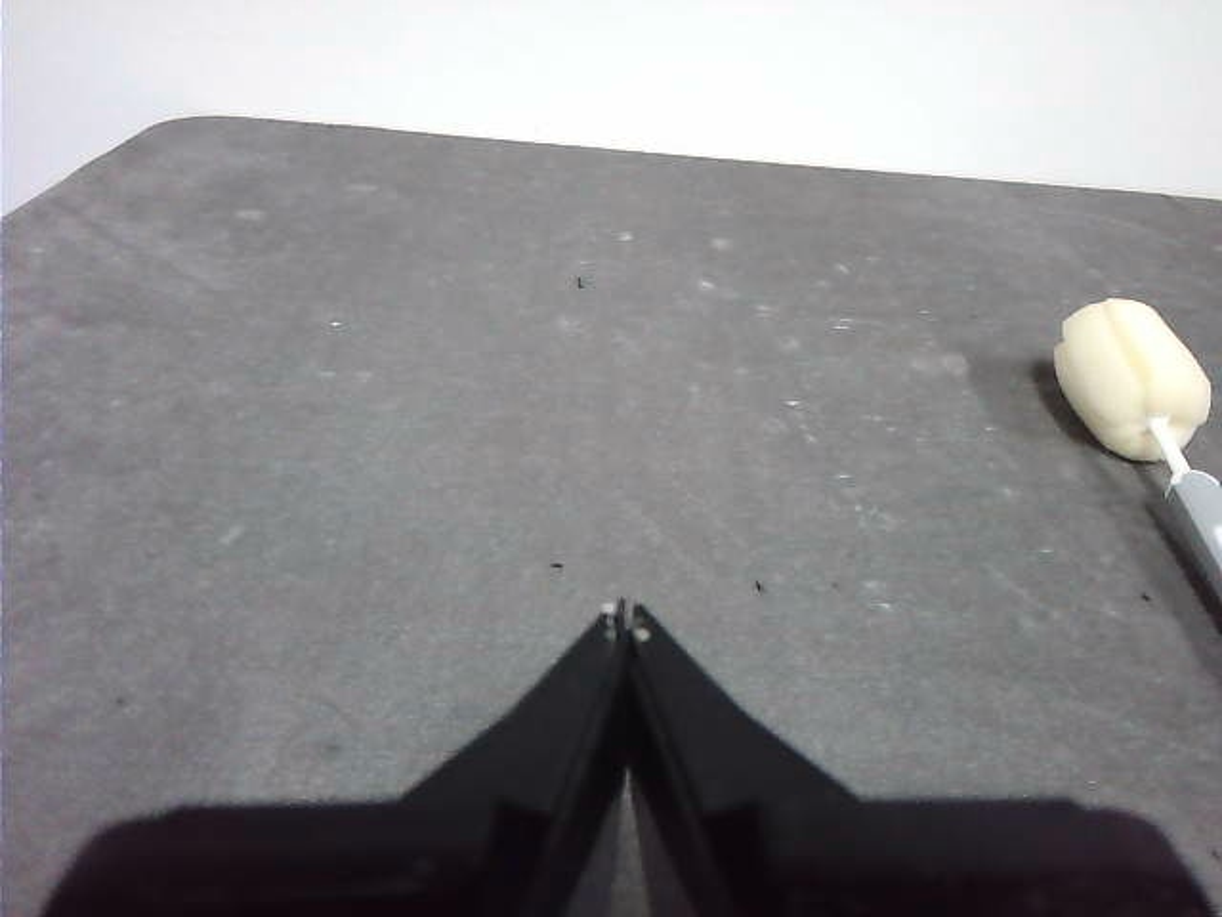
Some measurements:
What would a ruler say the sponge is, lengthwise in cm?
7.9

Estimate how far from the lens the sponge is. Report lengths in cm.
38.4

